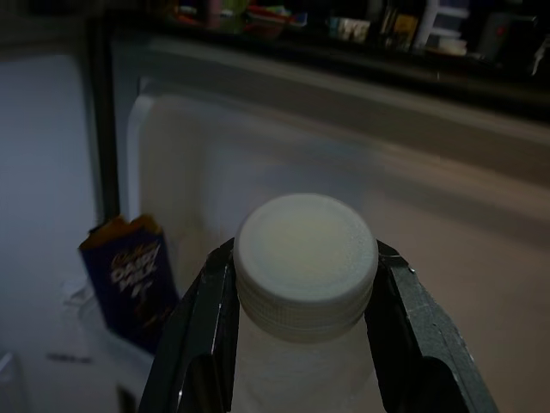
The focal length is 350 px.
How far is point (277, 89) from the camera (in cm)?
18.0
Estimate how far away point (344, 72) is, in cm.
16.8
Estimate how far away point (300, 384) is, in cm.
10.9
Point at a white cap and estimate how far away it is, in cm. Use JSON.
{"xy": [306, 257], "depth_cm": 8.2}
